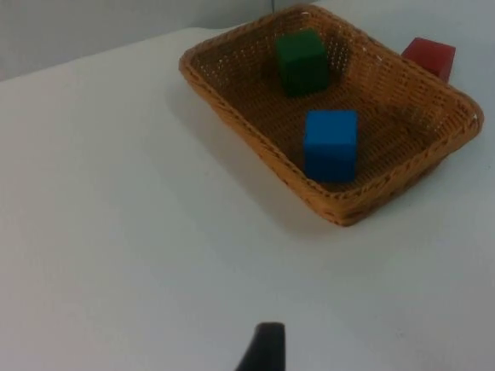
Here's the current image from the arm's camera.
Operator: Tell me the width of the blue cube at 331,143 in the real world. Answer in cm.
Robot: Somewhere near 4.8cm.
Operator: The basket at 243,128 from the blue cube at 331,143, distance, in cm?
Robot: Around 8.7cm.
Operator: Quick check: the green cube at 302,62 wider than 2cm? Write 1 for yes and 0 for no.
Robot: 1
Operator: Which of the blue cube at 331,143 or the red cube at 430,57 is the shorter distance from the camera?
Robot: The blue cube is in front.
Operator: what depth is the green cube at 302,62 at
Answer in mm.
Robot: Around 575mm.
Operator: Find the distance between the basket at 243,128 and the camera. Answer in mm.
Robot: Depth: 500mm.
